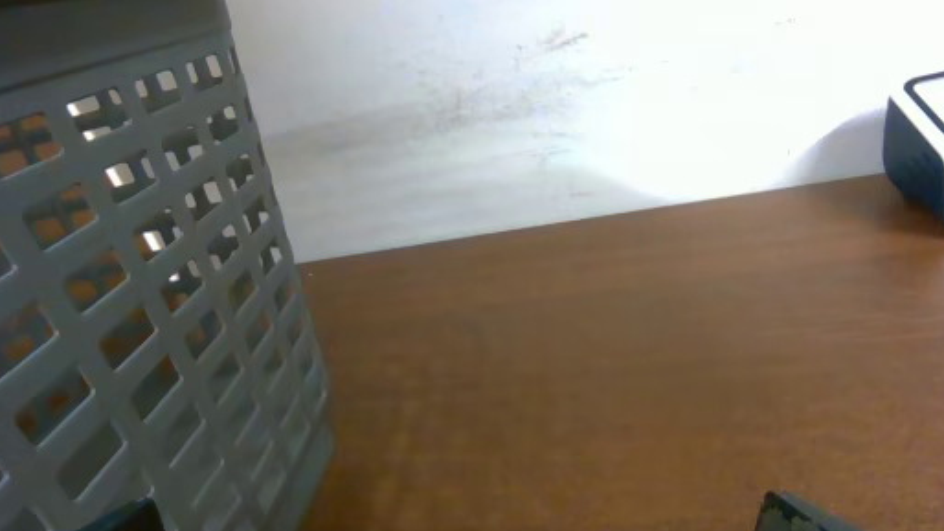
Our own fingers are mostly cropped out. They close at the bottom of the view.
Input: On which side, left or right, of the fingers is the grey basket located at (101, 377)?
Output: Left
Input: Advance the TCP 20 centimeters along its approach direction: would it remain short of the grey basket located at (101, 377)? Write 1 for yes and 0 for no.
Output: 0
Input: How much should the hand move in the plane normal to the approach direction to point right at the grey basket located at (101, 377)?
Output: 12.1 centimeters left, 3.3 centimeters down
